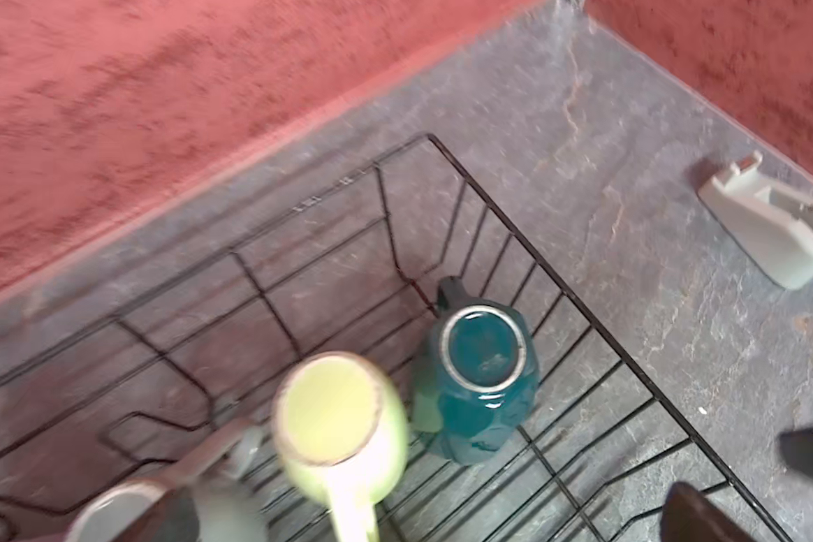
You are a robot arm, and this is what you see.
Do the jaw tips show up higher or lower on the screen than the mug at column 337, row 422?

The jaw tips are lower in the image.

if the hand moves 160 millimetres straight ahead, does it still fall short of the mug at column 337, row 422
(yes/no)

No.

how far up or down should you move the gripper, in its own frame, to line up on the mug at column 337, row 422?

Move the gripper 103 millimetres down.

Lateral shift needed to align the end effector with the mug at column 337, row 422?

About 48 millimetres to the left, I think.

